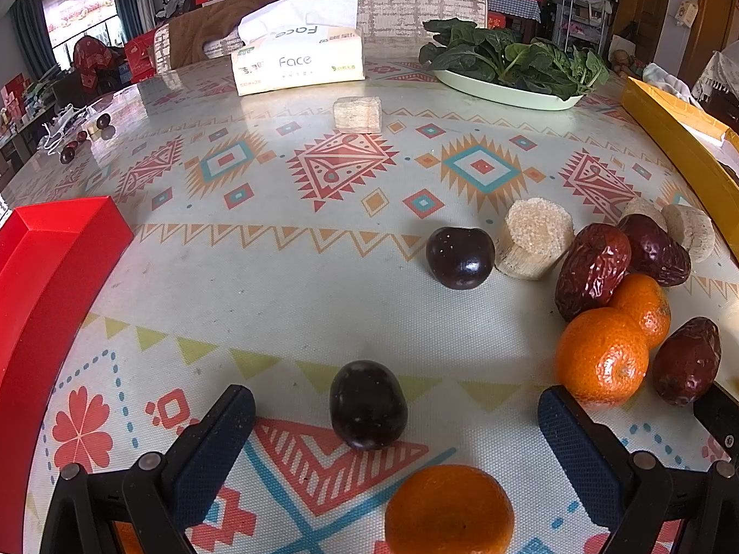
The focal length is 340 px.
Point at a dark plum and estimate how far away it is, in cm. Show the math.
Pixel: (367, 404)
Edges: (329, 405), (407, 405)
Size in the image = 407 - 329 = 78 px
True size ~ 2.3 cm
Distance from the camera = focal length * true size / size in the image = 340 * 2.3 / 78 = 10.0 cm
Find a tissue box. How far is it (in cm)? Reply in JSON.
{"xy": [297, 62], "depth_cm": 27.2}
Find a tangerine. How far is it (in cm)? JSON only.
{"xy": [449, 520], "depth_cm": 6.7}
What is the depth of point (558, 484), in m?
0.094
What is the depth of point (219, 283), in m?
0.147
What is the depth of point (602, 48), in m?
2.357
